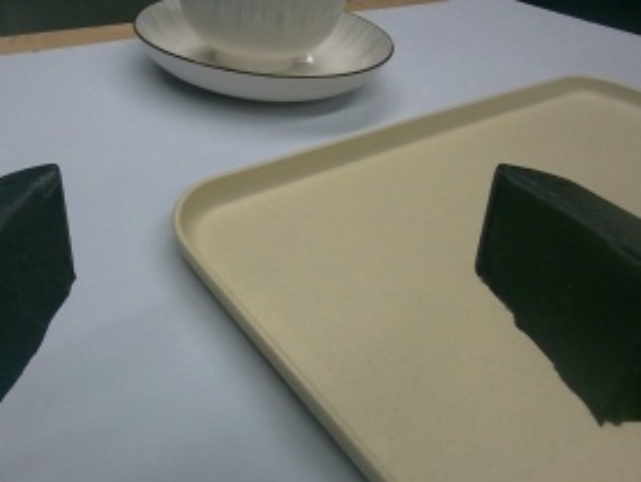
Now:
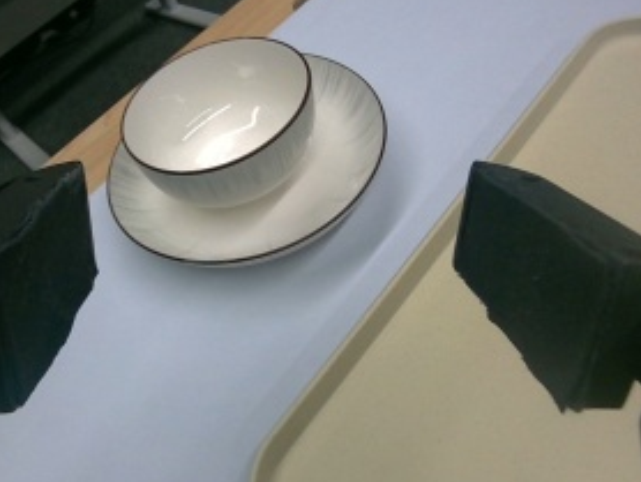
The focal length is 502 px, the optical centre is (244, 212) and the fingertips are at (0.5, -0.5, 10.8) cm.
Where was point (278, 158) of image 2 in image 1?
[303, 12]
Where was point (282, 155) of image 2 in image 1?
[307, 13]
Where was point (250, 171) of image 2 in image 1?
[277, 7]
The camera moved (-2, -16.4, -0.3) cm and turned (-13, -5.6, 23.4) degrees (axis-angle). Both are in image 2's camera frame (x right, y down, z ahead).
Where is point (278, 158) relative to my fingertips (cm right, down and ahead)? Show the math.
In image 1: (303, 12)
Lens distortion: small
With the camera's turn undone = (303, 12) rotated by (13, 5.6, -23.4) degrees = (241, -155)
Shift in y = -155 - 158 = -313 px
Pixels from centre = -155 - 212 = -367 px
Depth = (focal length * move down - pixels from centre * move ahead) / shift = (502 * (-16.4) - (-367) * (-0.3)) / (-313) = (-8232.8 - 110.1) / (-313) = -8342.9 / (-313) = 26.7 cm
Right of the camera = (x - centre x) * depth / focal length = (278 - 244) * 26.7 / 502 = 1.8 cm
Down from the camera = (y - centre y) * depth / focal length = (158 - 212) * 26.7 / 502 = -2.9 cm
From the fingertips = (right, down, depth) - fingertips = (1.8, -2.9, 26.7) - (0.5, -0.5, 10.8) = (1.3, -2.4, 15.9) cm
Between the fingers? no
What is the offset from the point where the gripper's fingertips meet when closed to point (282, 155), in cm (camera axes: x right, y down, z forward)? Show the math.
In image 1: (307, 13)
Lens distortion: small
With the camera's turn undone = (307, 13) rotated by (13, 5.6, -23.4) degrees = (246, -156)
Shift in y = -156 - 155 = -311 px
Pixels from centre = -156 - 212 = -368 px
Depth = (focal length * move down - pixels from centre * move ahead) / shift = (502 * (-16.4) - (-368) * (-0.3)) / (-311) = (-8232.8 - 110.4) / (-311) = -8343.2 / (-311) = 26.8 cm
Right of the camera = (x - centre x) * depth / focal length = (282 - 244) * 26.8 / 502 = 2.0 cm
Down from the camera = (y - centre y) * depth / focal length = (155 - 212) * 26.8 / 502 = -3.0 cm
From the fingertips = (right, down, depth) - fingertips = (2.0, -3.0, 26.8) - (0.5, -0.5, 10.8) = (1.5, -2.5, 16.0) cm
Between the fingers? no
